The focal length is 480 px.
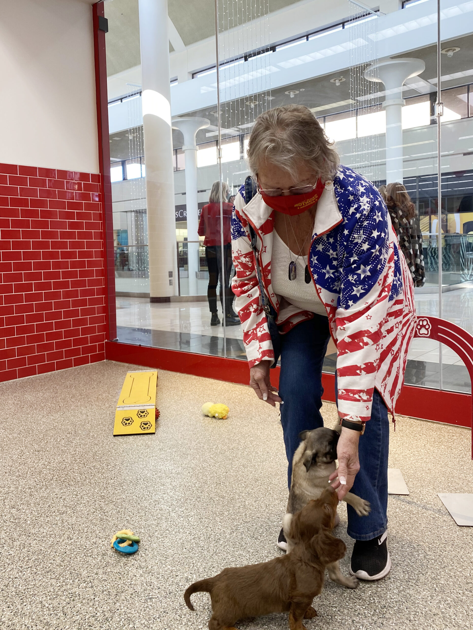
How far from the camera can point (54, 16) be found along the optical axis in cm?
404

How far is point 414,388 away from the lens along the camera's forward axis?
275 centimetres

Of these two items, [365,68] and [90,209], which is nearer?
[365,68]

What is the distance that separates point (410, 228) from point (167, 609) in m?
2.22

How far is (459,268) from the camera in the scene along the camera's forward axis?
2.65 m

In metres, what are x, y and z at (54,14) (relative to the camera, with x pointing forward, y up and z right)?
(4.04, 2.51, -1.52)

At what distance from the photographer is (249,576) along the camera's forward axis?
3.85 feet

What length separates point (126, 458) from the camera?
2.36m

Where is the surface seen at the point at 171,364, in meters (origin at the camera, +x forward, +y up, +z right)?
(4.07, -0.42, -0.54)

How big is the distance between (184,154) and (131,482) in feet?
8.53

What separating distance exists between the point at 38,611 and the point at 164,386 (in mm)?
2310

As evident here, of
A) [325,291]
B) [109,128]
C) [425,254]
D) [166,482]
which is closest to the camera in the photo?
[325,291]

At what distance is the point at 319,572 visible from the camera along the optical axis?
1125 millimetres

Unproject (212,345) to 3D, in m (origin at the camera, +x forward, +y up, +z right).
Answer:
(3.83, -0.24, -0.19)

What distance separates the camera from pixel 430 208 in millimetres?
2670

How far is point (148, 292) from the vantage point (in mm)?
4277

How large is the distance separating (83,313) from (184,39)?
2.42m

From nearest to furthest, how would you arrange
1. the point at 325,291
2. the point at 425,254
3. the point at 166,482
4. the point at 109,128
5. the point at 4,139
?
1. the point at 325,291
2. the point at 166,482
3. the point at 425,254
4. the point at 4,139
5. the point at 109,128

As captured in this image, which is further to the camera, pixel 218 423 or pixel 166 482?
pixel 218 423

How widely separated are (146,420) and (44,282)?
195 centimetres

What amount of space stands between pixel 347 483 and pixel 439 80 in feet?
7.56

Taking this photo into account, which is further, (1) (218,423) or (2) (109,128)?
(2) (109,128)

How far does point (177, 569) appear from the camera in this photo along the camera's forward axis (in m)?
1.51
